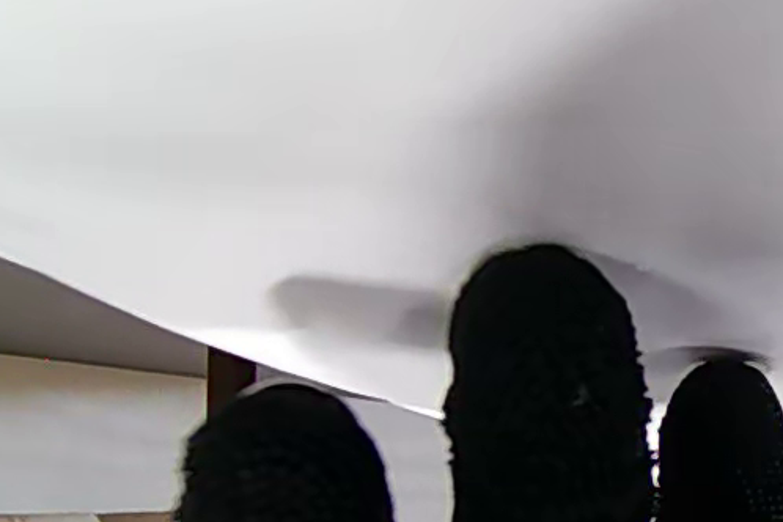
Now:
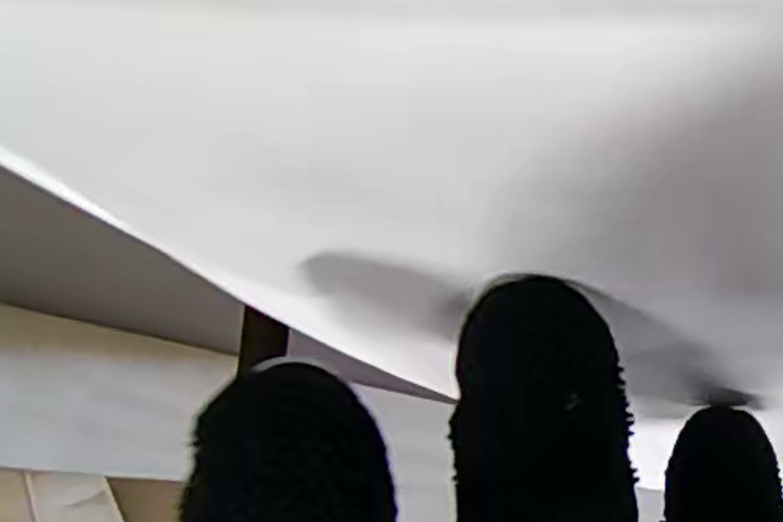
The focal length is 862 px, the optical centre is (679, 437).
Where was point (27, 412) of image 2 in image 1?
[10, 457]
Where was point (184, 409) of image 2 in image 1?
[171, 438]
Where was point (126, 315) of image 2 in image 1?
[97, 349]
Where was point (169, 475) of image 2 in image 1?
[160, 506]
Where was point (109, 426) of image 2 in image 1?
[95, 464]
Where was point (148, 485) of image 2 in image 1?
[140, 518]
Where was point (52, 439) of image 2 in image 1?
[38, 481]
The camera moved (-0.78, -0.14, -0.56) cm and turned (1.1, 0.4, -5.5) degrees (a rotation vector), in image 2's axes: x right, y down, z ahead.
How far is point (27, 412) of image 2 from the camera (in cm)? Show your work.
In image 1: (10, 457)
Lens distortion: too large to triangulate
Estimated depth ≈ 40.7 cm
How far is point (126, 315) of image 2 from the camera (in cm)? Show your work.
In image 1: (97, 349)
Lens distortion: small
Without the rotation = (97, 349) rotated by (-1.1, -0.4, 5.5) degrees = (100, 310)
Parallax in x = 100 − 126 = -26 px
Pixels from centre = 100 − 679 = -579 px
Depth = (focal length × move right − pixels from centre × move ahead) ÷ parallax = (862 × (-0.78) − (-579) × (-0.56)) ÷ (-26) = (-672.36 − 324.24) ÷ (-26) = -996.6 ÷ (-26) = 38.3 cm
